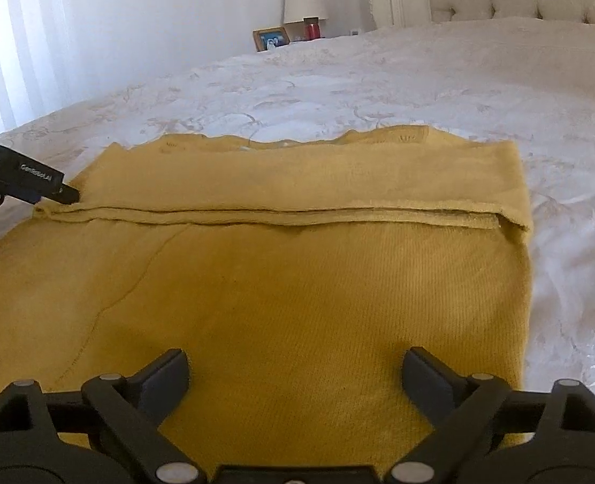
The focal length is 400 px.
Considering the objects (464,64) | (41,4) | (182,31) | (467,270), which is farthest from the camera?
(182,31)

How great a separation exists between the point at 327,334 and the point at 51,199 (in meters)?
0.247

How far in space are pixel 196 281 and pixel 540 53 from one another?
2.696ft

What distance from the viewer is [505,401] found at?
0.254 ft

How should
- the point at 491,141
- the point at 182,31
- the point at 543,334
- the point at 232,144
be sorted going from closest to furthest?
1. the point at 543,334
2. the point at 491,141
3. the point at 232,144
4. the point at 182,31

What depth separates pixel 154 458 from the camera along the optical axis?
5.8cm

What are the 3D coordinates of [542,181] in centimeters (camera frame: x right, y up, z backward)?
(17.2, 4.5, -24.0)

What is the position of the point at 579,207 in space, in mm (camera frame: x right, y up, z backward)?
(181, 25, -209)

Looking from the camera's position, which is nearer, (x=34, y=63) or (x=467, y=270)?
(x=467, y=270)

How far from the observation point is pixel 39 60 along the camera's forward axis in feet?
3.463

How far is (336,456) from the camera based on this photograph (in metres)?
0.115

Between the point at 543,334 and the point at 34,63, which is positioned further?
the point at 34,63

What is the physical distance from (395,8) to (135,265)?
4.576ft

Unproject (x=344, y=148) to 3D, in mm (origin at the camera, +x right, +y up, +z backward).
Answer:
(36, 72, -299)

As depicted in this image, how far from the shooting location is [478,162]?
25.7 cm

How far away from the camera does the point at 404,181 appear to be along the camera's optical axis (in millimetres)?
236

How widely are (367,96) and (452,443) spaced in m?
0.469

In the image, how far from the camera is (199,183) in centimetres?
27.5

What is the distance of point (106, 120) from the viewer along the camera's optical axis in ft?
1.914

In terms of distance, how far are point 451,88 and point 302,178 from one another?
0.354 m

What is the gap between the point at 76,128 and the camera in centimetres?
58.5

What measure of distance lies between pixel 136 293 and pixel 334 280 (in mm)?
100
